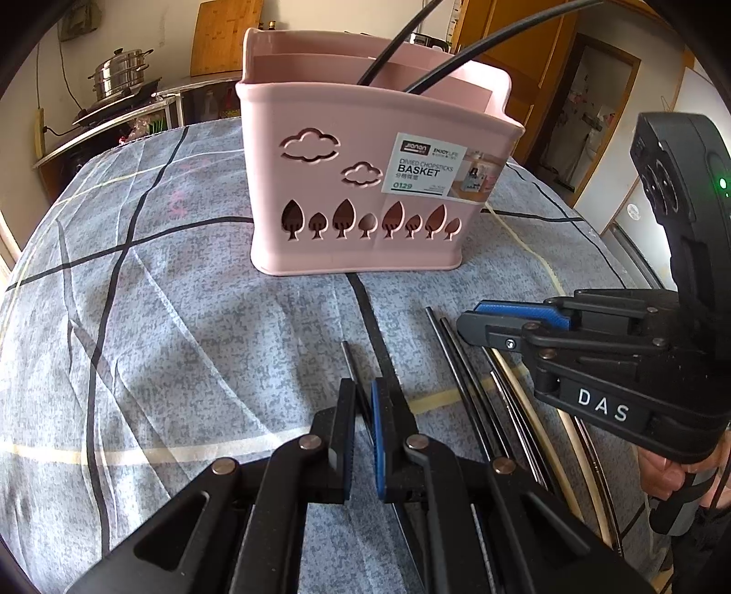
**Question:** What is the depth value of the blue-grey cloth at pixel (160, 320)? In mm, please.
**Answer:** 127 mm

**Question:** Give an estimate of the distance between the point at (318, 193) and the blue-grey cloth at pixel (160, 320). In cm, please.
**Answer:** 11.0 cm

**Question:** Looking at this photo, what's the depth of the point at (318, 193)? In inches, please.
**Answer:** 5.1 in

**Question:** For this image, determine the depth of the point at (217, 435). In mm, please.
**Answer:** 103 mm

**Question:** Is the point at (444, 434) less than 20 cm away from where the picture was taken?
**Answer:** Yes

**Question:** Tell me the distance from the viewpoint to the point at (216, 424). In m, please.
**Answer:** 0.105 m

